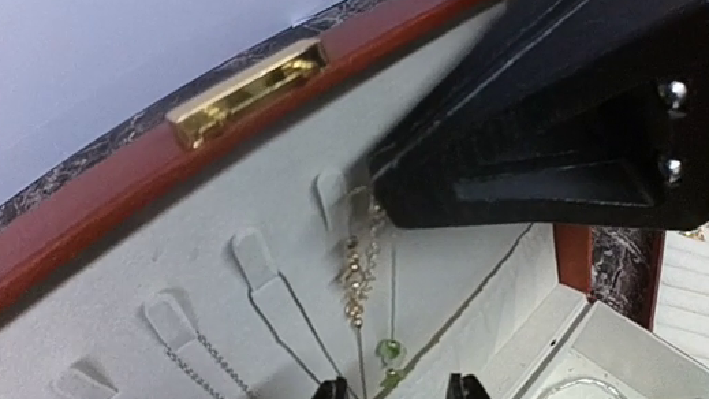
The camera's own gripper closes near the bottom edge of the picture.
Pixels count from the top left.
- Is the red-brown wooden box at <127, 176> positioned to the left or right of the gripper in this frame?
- I'm going with left.
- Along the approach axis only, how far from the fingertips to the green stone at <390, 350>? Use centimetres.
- 4.4 cm from the fingertips.
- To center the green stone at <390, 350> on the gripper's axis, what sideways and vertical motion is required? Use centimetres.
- It's 0.2 cm left and 3.4 cm down.
